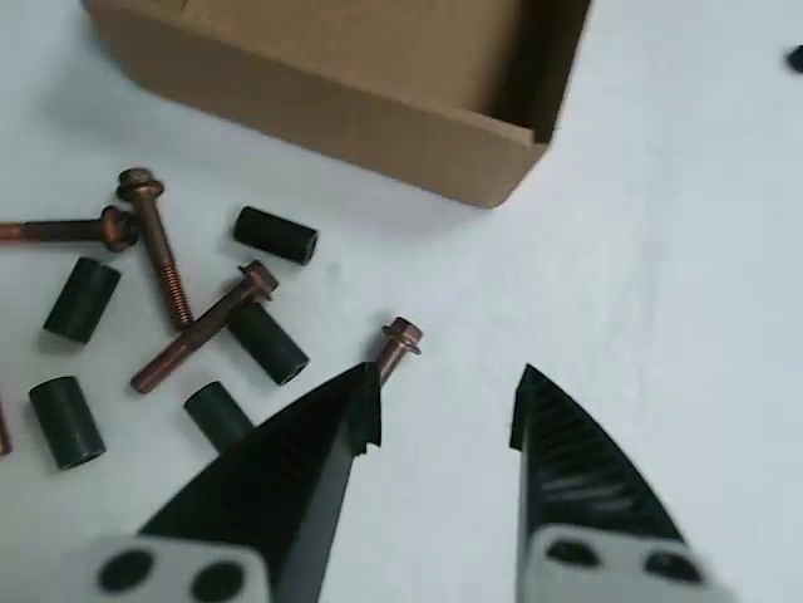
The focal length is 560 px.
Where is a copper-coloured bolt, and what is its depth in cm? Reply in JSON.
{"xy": [257, 285], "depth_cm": 24.4}
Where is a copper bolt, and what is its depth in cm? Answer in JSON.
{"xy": [141, 189], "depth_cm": 24.9}
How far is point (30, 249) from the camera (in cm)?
24.8
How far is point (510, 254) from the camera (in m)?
0.27
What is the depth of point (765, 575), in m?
0.24
